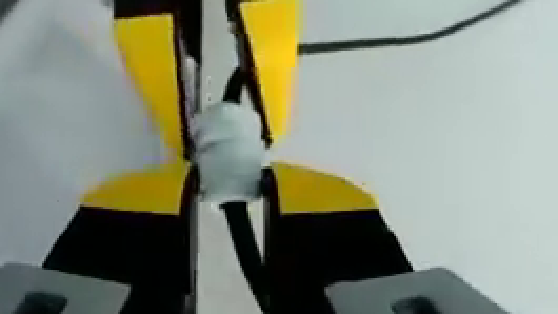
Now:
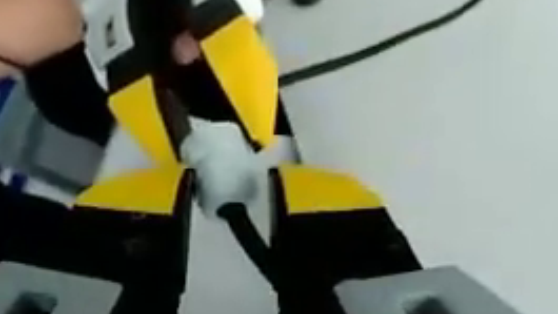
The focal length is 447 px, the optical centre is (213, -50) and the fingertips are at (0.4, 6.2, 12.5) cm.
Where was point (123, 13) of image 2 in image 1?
out of view
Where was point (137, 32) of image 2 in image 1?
out of view
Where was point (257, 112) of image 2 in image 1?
[280, 106]
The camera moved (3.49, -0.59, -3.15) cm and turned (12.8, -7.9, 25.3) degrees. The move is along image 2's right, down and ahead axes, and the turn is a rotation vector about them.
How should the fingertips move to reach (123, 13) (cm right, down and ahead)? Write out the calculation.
In image 1: out of view, so can't triangulate
Depth by eye ≈ 20.7 cm
Right of the camera ≈ -4.3 cm
Down from the camera ≈ 3.0 cm
Offset = (right, down, depth) - fingertips = (-4.3, 3.0, 20.7) - (0.4, 6.2, 12.5) = (-4.7, -3.2, 8.2) cm
Between the fingers? no
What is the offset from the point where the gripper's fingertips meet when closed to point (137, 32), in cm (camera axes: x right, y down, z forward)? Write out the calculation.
In image 1: out of view, so can't triangulate
Depth by eye ≈ 19.3 cm
Right of the camera = (x - centre x) × depth / focal length = (137 - 213) × 19.3 / 447 = -3.3 cm
Down from the camera = (y - centre y) × depth / focal length = (32 - (-50)) × 19.3 / 447 = 3.5 cm
Offset = (right, down, depth) - fingertips = (-3.3, 3.5, 19.3) - (0.4, 6.2, 12.5) = (-3.7, -2.7, 6.8) cm
Between the fingers? no
